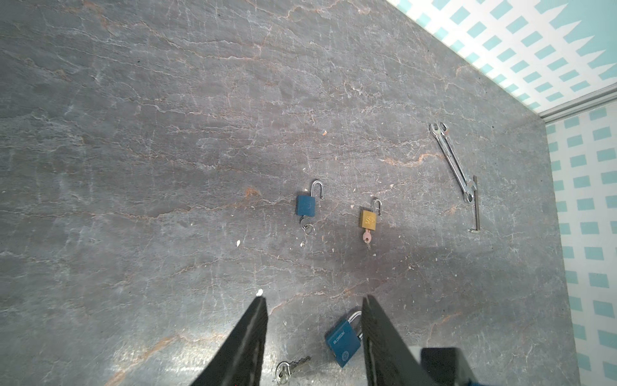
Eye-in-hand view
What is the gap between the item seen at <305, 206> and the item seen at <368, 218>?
about 0.068 metres
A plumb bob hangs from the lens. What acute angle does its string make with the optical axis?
about 25°
